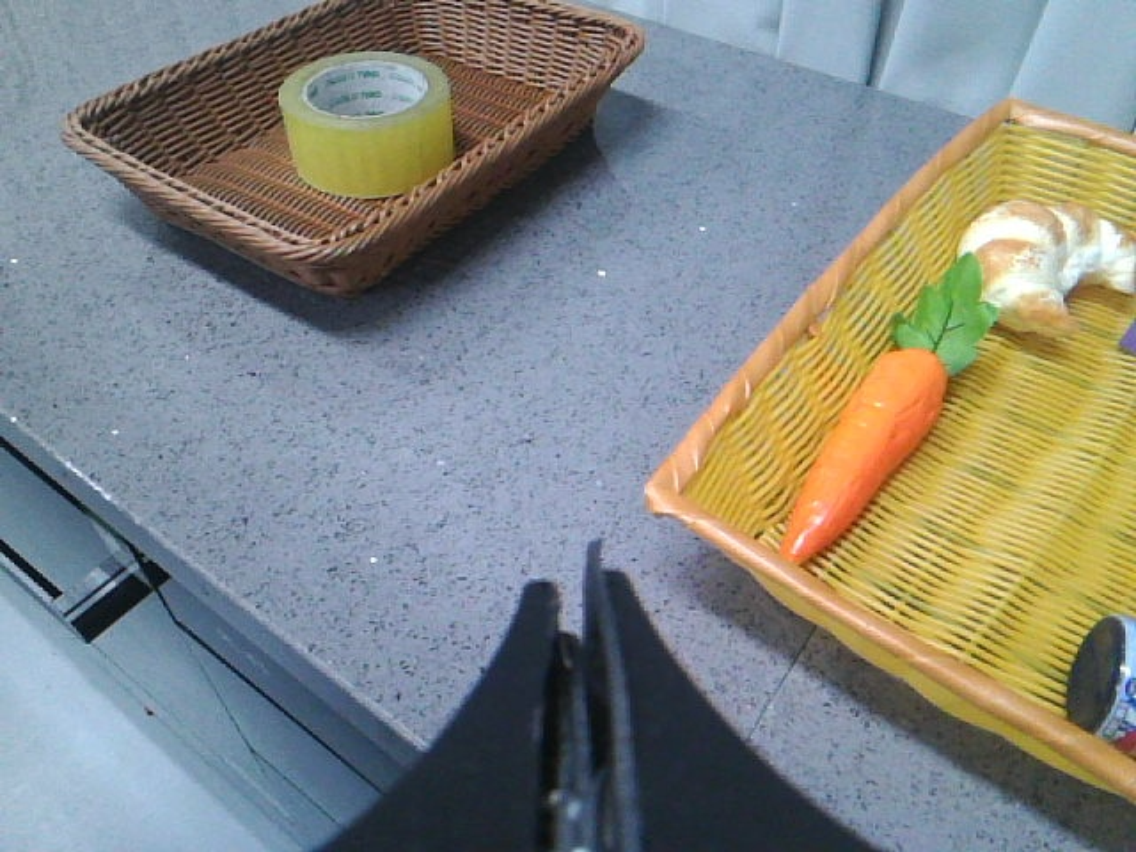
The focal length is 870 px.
estimated width of the tape at [361, 125] (centimeters) = 10.5
measured distance the yellow basket at [971, 577] to the tape at [361, 125] (centimeters) = 42.3
the tape at [361, 125] or the yellow basket at [971, 577] farther away = tape
the toy carrot at [890, 416] depth estimate (centimeters) = 40.7
